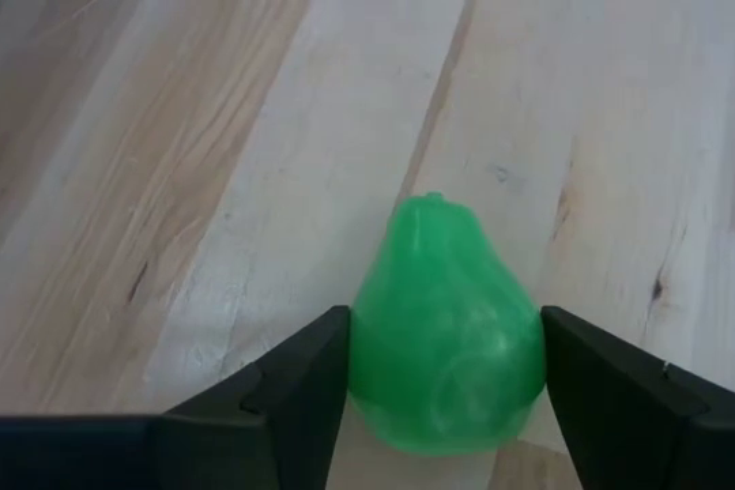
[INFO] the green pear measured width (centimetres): 4.1
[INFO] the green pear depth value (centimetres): 8.7
